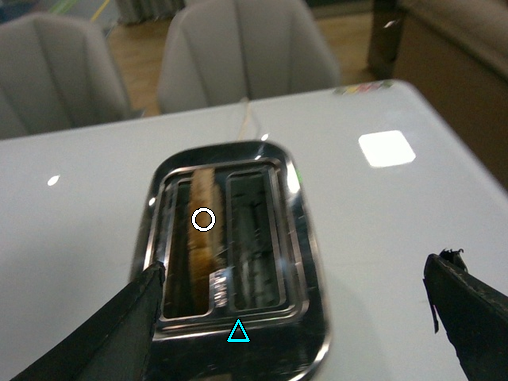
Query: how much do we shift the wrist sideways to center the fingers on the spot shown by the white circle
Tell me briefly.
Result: Looks like 4.8 centimeters left.
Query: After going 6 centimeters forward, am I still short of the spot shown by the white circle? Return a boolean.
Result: True
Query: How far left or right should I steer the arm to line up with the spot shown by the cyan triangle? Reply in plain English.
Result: Roughly 1.9 centimeters left for the spot shown by the cyan triangle.
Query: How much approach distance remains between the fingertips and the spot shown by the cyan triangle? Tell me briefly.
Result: Close to 6.2 centimeters.
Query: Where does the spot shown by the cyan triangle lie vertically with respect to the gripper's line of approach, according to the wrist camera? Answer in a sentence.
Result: You need 11.6 centimeters down.
